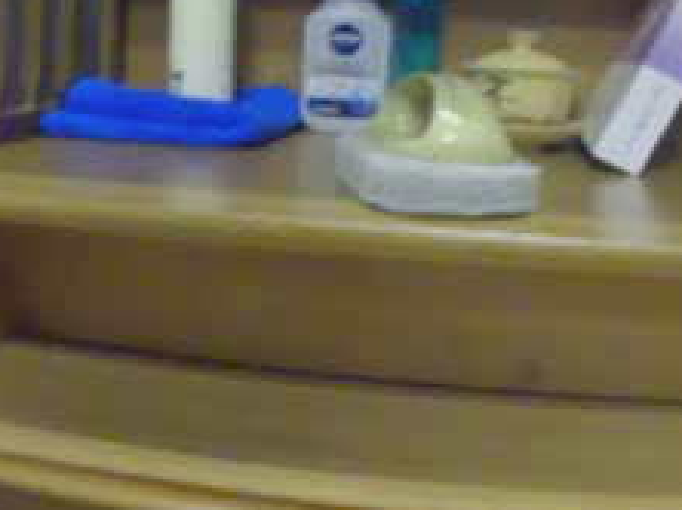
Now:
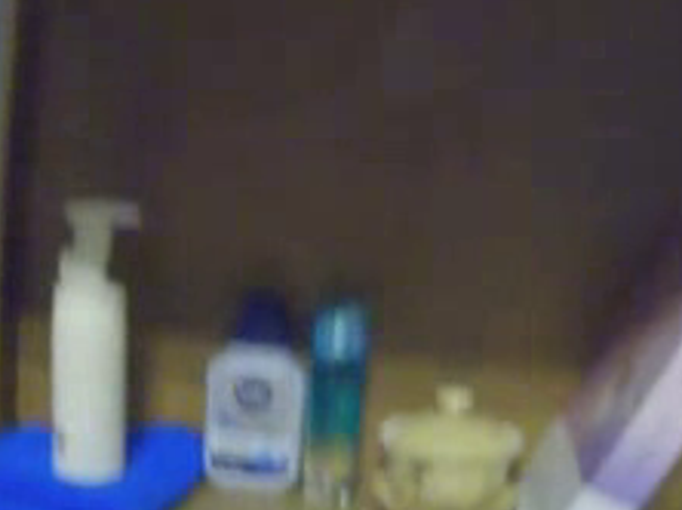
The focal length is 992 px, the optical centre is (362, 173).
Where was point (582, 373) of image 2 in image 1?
[629, 19]
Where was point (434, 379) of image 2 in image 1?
[502, 29]
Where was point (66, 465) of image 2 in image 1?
[185, 90]
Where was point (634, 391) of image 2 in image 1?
out of view
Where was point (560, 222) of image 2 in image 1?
out of view
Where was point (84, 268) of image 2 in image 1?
out of view
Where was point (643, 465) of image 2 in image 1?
out of view
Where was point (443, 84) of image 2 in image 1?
out of view
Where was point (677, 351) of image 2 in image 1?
out of view
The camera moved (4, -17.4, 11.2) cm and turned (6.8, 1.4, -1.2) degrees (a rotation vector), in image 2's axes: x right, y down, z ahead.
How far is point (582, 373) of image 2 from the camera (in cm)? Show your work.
Same point in image 1: (629, 19)
Lens distortion: too large to triangulate
Estimated depth ≈ 58.4 cm
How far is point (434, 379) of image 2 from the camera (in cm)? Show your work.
Same point in image 1: (502, 29)
Lens distortion: too large to triangulate
Estimated depth ≈ 59.9 cm
